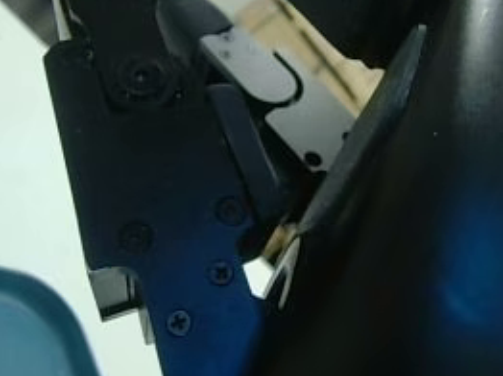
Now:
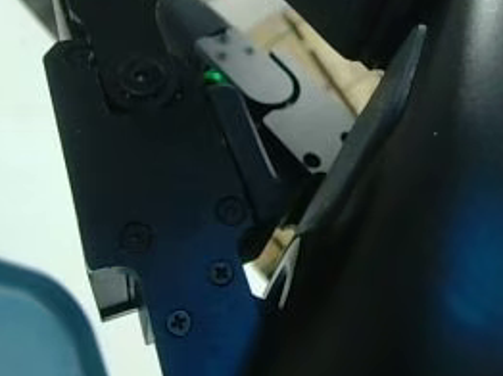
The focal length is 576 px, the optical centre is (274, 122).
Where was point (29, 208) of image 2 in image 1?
[9, 206]
